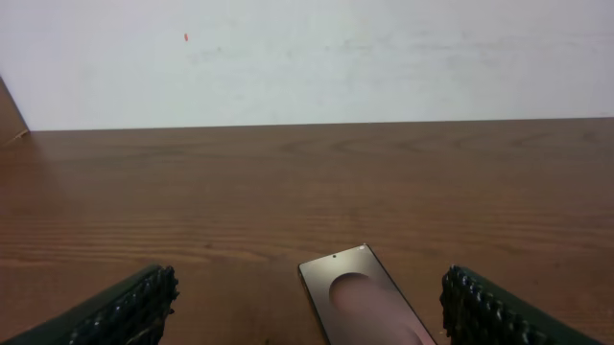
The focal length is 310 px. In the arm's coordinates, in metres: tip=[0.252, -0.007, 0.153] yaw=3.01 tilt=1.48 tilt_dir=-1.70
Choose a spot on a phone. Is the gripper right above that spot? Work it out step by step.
Phone: at (363, 310)
Spot straight below the gripper: below the picture
Error right in the picture ≈ 0.043 m
Error up in the picture ≈ 0.097 m
Picture right, in the arm's axes = (cos(yaw), sin(yaw)) = (cos(3.01), sin(3.01)) = (-0.991, 0.131)
Picture up, in the arm's axes = (-sin(yaw), cos(yaw)) = (-0.131, -0.991)
Move = error right × picture right + error up × picture up = 0.043 × (-0.991, 0.131) + 0.097 × (-0.131, -0.991) = (-0.055, -0.090) m
New position = tip + move = (0.252, -0.007) + (-0.055, -0.090) = (0.197, -0.097) m
Distance to move = √((-0.055)² + (-0.090)²) = 0.105 m
Lined up (within 0.02 m)? 0.105 ≥ 0.02, so no
